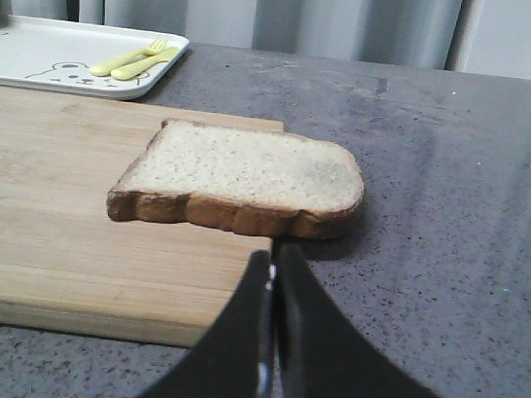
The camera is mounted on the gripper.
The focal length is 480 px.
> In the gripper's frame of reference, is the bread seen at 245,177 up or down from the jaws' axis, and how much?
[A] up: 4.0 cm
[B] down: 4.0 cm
[B]
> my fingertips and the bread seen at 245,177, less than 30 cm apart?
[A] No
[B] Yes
[B]
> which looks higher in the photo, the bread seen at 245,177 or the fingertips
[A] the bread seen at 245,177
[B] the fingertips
[A]
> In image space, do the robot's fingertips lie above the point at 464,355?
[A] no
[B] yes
[B]
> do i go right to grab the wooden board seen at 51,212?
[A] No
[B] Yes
[A]
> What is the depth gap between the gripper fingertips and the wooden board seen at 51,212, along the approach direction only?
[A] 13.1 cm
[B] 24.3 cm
[A]
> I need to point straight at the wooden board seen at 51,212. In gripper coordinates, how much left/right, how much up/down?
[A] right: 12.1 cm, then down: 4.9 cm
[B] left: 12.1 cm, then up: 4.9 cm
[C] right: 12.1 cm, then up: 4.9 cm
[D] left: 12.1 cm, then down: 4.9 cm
[D]
